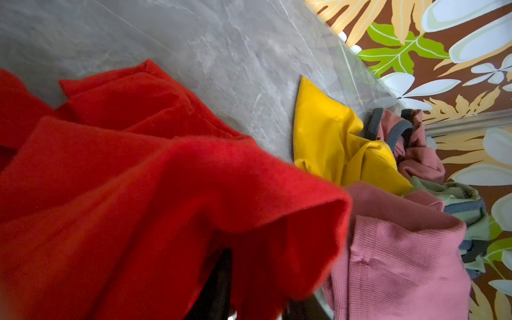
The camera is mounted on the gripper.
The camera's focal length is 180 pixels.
- finger-to-cloth near 335,155 gap: 0.205 meters.
